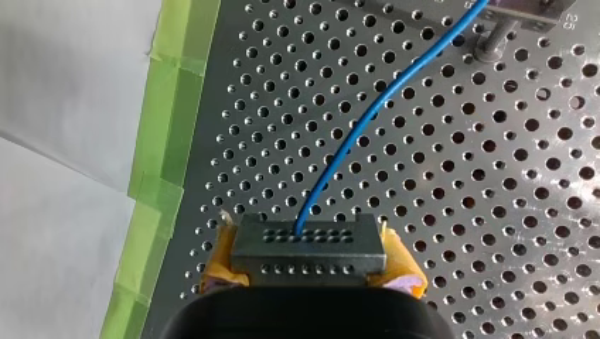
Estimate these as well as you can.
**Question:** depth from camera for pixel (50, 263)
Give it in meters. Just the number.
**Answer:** 0.419

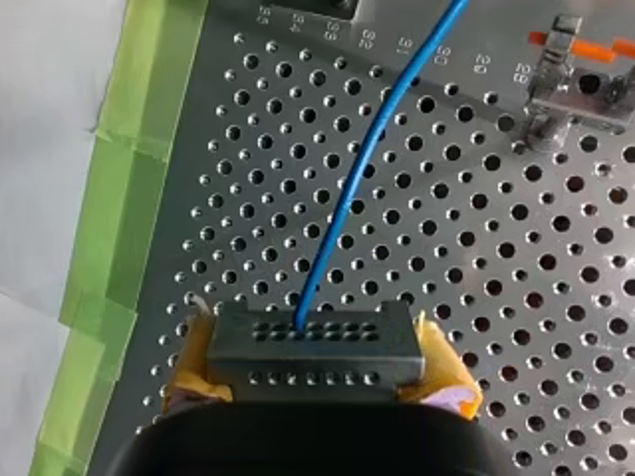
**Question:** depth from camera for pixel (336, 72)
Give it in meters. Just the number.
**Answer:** 0.323

